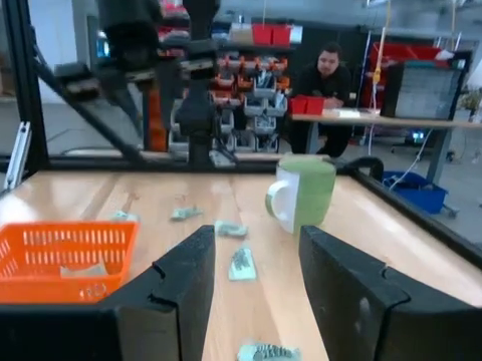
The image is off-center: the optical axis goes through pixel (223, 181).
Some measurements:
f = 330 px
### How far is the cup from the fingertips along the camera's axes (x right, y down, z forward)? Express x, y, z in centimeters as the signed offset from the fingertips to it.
(9.6, -0.4, 35.0)

